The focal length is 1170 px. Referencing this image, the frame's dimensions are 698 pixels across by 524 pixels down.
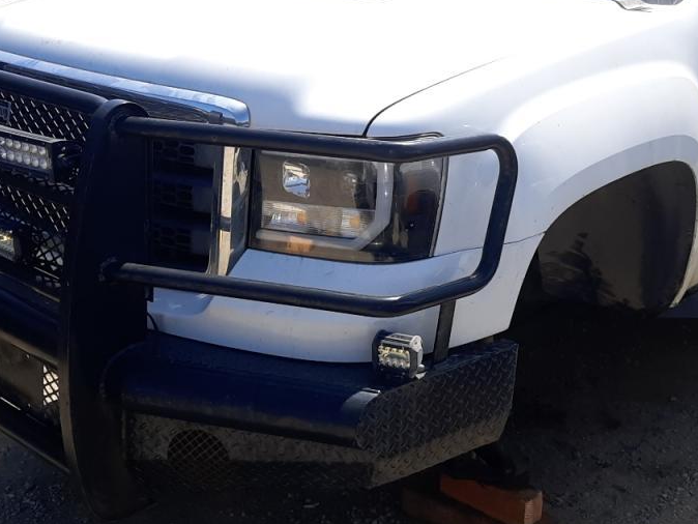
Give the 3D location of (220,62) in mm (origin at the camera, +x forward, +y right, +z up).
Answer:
(2657, -293, 454)

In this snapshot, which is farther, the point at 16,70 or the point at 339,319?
the point at 16,70

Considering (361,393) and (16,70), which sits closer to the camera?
(361,393)

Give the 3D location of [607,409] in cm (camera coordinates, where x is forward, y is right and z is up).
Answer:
(420, 93, -53)

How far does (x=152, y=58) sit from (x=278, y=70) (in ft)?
1.13

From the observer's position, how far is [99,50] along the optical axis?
2852 mm

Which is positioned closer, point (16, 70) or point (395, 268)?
point (395, 268)

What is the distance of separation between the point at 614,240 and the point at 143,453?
1515 millimetres

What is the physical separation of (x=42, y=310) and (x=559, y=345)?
96.1 inches

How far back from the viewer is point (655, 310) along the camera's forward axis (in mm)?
3485

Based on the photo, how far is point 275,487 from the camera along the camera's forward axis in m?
2.68

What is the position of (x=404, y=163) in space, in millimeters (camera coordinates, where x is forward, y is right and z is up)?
(2379, 113, 202)

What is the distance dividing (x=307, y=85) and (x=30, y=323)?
866mm

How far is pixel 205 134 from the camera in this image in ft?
7.86

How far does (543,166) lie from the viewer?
8.71ft

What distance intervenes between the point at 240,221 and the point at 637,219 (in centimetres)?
134

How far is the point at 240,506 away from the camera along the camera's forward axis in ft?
11.8

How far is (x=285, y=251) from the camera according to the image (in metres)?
2.56

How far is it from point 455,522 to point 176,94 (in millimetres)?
1492

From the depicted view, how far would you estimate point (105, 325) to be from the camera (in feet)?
8.52

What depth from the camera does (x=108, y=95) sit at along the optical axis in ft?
8.97
